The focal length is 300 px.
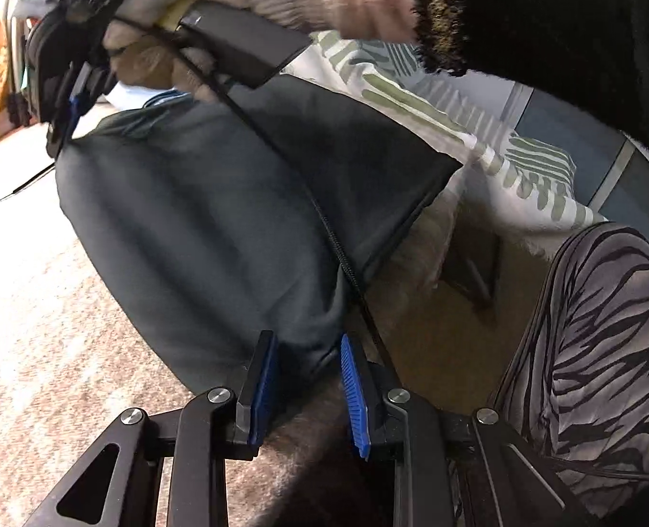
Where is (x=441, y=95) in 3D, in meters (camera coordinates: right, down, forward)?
(0.388, -0.546, 0.793)

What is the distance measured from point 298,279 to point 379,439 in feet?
0.27

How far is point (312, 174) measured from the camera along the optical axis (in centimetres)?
17.1

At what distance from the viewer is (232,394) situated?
0.251 ft

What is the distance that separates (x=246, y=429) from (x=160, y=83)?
0.16m

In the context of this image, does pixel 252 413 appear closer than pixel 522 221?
Yes

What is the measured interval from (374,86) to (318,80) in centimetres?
12.8

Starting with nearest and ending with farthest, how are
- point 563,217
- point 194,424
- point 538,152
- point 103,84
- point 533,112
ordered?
point 194,424 < point 103,84 < point 563,217 < point 538,152 < point 533,112

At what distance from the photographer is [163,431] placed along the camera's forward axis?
0.06 meters

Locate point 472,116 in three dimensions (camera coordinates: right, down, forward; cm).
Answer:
(47.4, -46.8, 76.8)

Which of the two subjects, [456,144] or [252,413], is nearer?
[252,413]

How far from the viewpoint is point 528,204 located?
0.44 meters

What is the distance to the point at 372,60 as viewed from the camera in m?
0.55

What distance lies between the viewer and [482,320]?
0.70 metres

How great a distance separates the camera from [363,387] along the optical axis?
3.28 inches

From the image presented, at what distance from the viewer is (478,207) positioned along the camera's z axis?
0.50m

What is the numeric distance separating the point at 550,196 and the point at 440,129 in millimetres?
246
